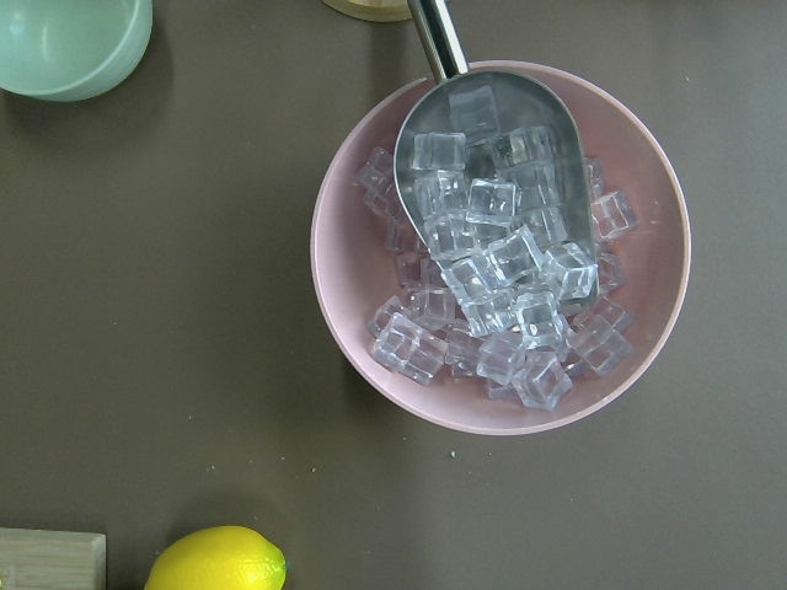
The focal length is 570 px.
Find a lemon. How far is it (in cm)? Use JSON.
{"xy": [219, 558], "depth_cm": 35.7}
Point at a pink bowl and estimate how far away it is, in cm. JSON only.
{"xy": [353, 273], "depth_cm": 34.9}
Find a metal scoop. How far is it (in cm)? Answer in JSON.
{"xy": [529, 103], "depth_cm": 30.3}
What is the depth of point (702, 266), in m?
0.39
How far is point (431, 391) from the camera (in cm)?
33.8
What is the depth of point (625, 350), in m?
0.31
